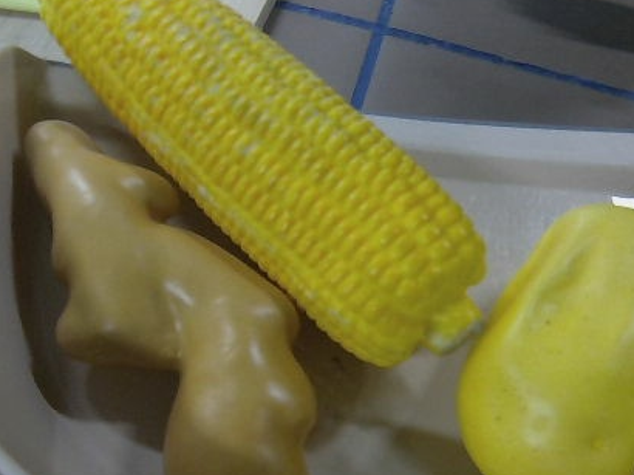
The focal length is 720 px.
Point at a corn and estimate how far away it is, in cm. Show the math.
Pixel: (345, 222)
Endpoints: (190, 196), (313, 72)
Apparent span = √((313 − 190)² + (196 − 72)²) = 175 px
True span ≈ 4.7 cm
Depth = focal length × true span ÷ apparent span = 720 × 4.7 ÷ 175 = 19.3 cm
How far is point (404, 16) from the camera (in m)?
0.583
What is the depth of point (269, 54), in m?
0.192
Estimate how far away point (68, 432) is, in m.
0.188
